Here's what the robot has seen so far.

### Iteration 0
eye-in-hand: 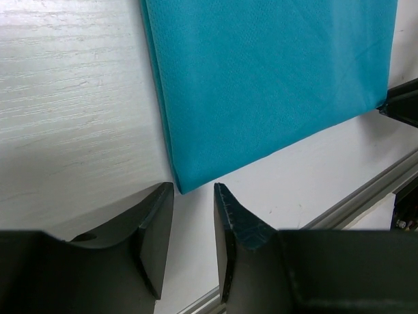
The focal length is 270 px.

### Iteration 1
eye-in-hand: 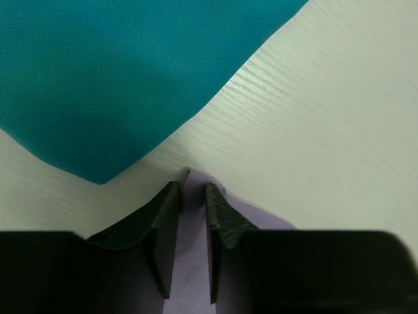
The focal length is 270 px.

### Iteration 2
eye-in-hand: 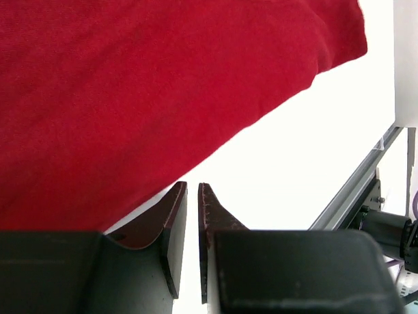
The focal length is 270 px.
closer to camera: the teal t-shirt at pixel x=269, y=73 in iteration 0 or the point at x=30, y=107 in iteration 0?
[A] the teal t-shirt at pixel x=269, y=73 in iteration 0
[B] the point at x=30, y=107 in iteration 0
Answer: [B]
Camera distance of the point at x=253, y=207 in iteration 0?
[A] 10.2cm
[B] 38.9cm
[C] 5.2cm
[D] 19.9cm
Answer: [D]
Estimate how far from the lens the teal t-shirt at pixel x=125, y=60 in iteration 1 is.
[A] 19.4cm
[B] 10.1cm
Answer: [B]
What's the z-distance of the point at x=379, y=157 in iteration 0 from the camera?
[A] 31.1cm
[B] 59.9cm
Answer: [A]
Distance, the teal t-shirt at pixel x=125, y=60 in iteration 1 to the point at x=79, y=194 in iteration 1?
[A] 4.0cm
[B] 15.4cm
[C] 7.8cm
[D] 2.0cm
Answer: [C]
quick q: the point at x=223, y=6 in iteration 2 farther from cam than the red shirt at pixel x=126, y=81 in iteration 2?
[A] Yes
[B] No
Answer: [A]
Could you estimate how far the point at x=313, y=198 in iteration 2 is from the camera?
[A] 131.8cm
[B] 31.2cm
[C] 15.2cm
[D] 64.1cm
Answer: [B]
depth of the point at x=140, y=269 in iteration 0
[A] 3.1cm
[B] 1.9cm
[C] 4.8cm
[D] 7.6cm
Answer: [D]
